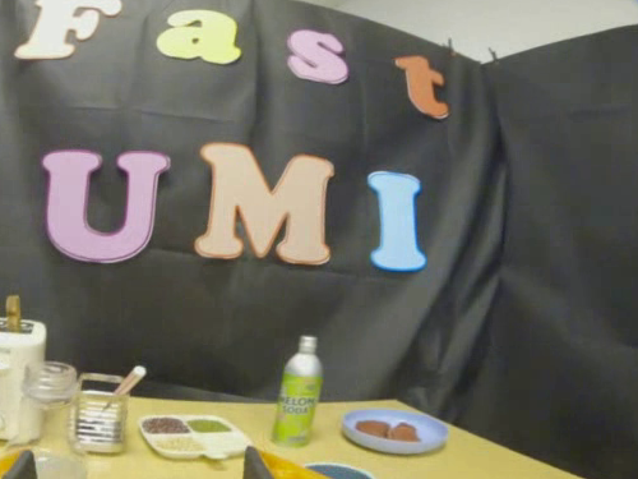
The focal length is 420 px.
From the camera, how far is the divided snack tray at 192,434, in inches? Around 20.2 in.
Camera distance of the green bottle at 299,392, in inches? That's 23.0 in.
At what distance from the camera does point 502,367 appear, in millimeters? Roughly 1207 mm from the viewpoint.
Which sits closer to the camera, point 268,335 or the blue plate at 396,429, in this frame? the blue plate at 396,429
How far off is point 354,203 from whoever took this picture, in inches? I'd say 45.6 in.
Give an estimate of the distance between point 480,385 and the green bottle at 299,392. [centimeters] Around 88.5 cm.
